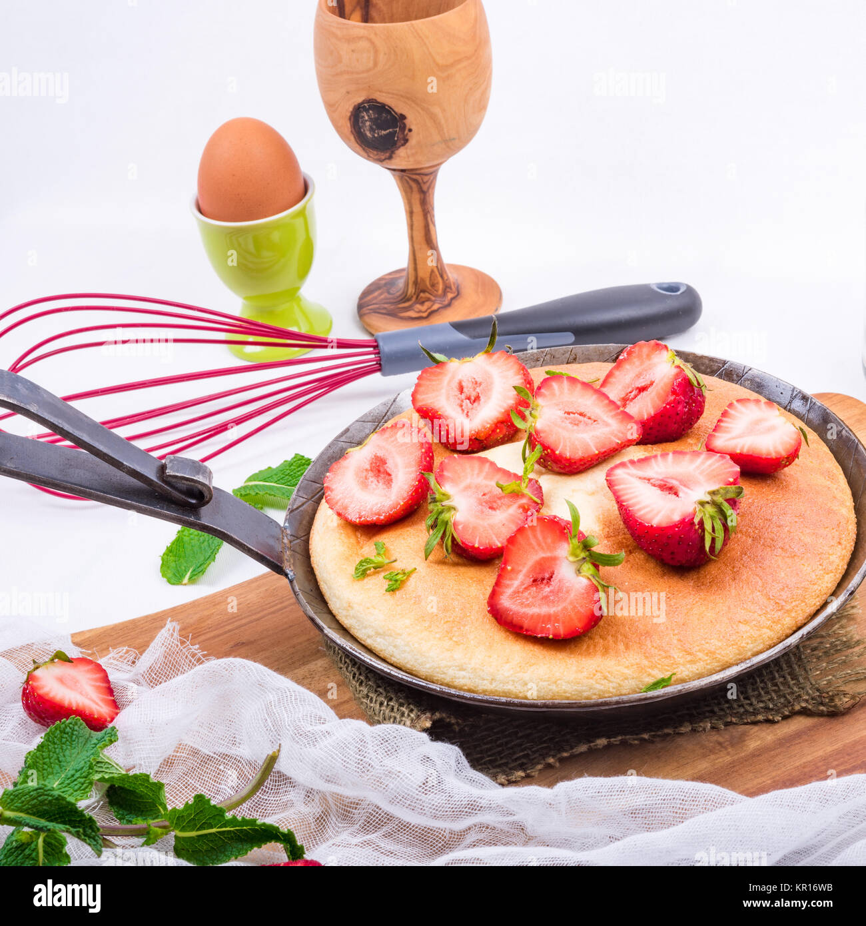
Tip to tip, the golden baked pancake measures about 0.163 meters.
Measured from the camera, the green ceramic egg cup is 0.710 meters away.
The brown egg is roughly 0.045 meters across.
